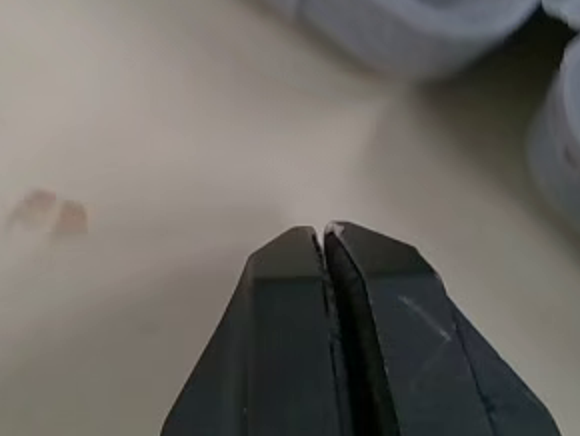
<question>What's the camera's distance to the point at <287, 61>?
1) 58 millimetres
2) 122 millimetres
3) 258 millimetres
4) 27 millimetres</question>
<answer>2</answer>
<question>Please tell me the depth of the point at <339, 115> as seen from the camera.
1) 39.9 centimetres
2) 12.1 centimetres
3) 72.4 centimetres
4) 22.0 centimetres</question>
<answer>2</answer>
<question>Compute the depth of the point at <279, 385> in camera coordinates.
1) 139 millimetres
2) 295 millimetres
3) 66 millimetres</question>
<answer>3</answer>
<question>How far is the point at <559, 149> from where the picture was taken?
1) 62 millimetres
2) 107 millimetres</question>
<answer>2</answer>
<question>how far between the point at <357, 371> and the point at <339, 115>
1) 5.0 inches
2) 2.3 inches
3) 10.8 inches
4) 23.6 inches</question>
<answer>2</answer>
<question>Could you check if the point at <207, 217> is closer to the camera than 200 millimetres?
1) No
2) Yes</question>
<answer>2</answer>
